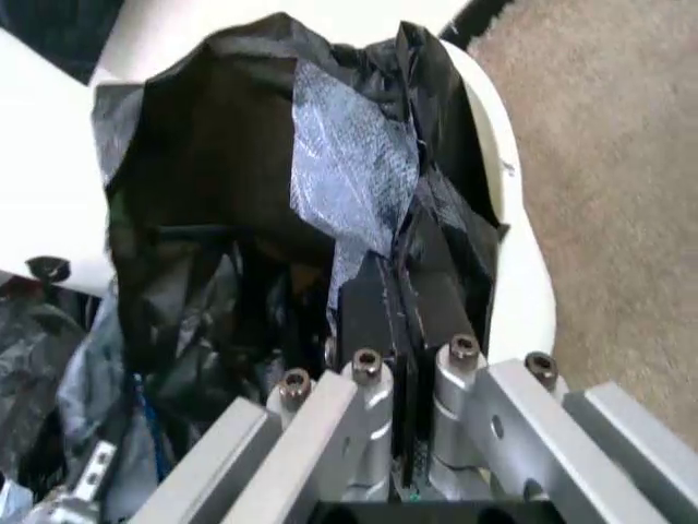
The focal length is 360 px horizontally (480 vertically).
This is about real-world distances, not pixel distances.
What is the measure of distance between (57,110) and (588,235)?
0.690 meters

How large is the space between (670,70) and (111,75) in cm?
66.9

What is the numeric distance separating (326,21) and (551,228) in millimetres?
360

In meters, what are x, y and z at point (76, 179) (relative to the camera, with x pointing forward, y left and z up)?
(0.554, 0.425, 0.101)

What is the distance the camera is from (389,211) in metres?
0.127

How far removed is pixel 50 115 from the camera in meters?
0.481

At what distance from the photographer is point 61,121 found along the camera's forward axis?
490 mm

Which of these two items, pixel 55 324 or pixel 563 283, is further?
pixel 55 324

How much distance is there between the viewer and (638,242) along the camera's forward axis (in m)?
0.368

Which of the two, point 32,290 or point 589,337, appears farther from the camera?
point 32,290

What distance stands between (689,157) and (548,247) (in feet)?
0.466

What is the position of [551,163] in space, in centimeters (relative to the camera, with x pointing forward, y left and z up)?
(44.5, -26.1, 9.7)

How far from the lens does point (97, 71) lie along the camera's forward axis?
0.458 metres

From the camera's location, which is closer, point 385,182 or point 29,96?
point 385,182

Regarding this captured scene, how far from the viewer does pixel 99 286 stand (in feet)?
2.391

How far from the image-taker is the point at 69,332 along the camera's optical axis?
2.132 ft

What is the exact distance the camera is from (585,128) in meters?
0.425
